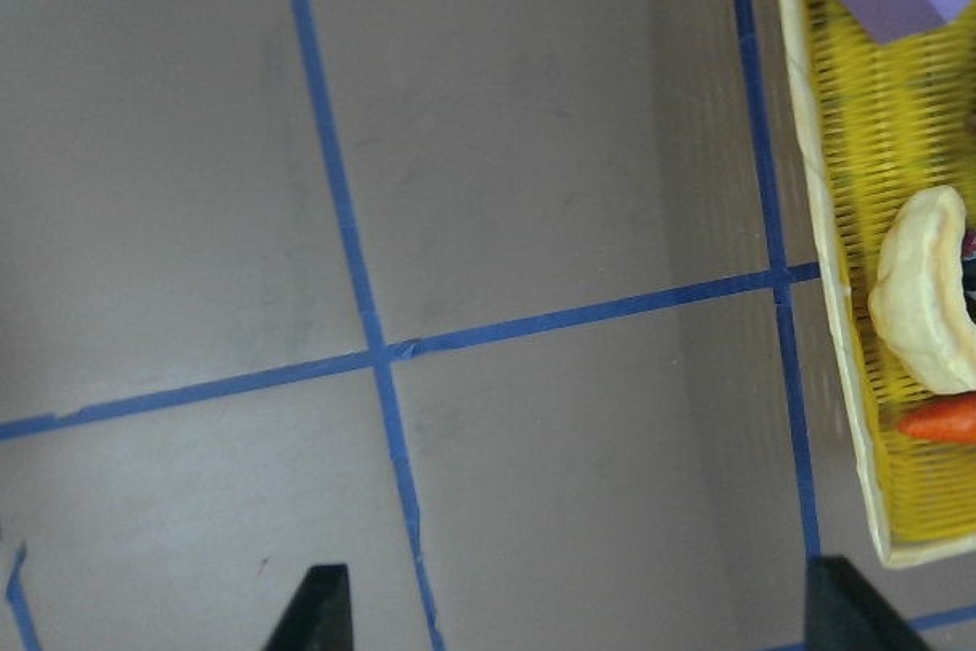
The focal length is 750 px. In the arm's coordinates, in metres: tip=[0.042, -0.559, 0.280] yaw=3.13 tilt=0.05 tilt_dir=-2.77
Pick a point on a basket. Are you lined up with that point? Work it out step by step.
Basket: pixel (880, 113)
Where the gripper would land: (522, 367)
Offset right in the image ~ 0.204 m
Offset up in the image ~ 0.139 m
Image right, in the arm's axes = (cos(yaw), sin(yaw)) = (cos(3.13), sin(3.13)) = (-1.000, 0.012)
Image up, in the arm's axes = (-sin(yaw), cos(yaw)) = (-0.012, -1.000)
Move = offset right * image right + offset up * image up = 0.204 * (-1.000, 0.012) + 0.139 * (-0.012, -1.000) = (-0.206, -0.137) m
New position = tip + move = (0.042, -0.559) + (-0.206, -0.137) = (-0.164, -0.696) m
Length of the move = sqrt((-0.206)**2 + (-0.137)**2) = 0.247 m
Lined up (within 0.02 m)? 0.247 >= 0.02, so no
